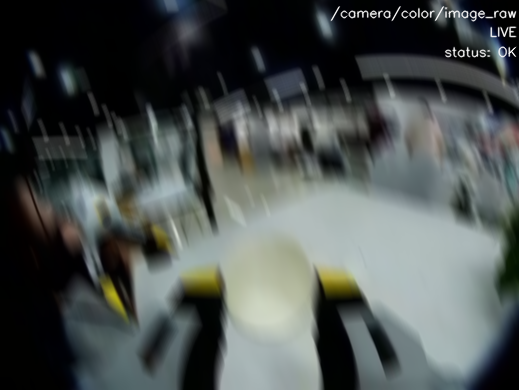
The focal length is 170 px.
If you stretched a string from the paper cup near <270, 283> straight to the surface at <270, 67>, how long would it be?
About 4.513 meters.

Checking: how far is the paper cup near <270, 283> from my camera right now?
About 0.098 meters.

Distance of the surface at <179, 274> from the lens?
About 0.411 meters.

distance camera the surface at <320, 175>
About 4.546 meters.

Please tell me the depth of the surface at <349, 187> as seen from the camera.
About 1.019 meters.

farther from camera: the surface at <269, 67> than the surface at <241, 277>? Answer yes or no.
Yes.

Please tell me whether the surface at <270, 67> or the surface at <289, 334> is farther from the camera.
The surface at <270, 67>.

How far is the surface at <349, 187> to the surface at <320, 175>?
About 3.682 meters.

